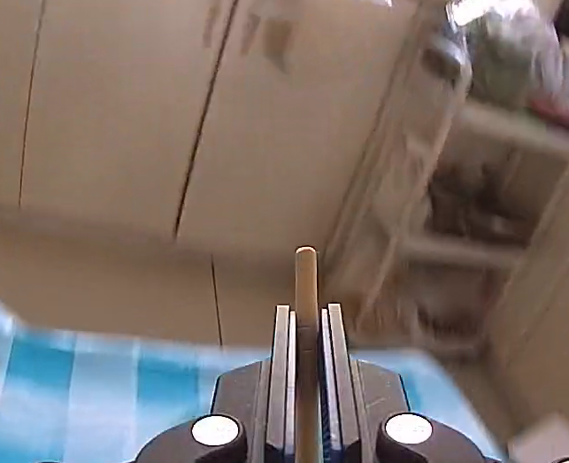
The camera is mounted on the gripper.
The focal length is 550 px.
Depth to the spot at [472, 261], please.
42.0 inches
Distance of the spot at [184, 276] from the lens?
49.8 inches
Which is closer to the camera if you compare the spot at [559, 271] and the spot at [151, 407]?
the spot at [151, 407]
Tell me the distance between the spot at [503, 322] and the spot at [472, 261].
9.5 inches
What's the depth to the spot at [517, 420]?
43.4 inches
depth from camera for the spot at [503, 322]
47.2 inches
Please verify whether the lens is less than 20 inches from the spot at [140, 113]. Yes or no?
no
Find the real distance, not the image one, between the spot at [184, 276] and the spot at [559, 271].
33.2 inches
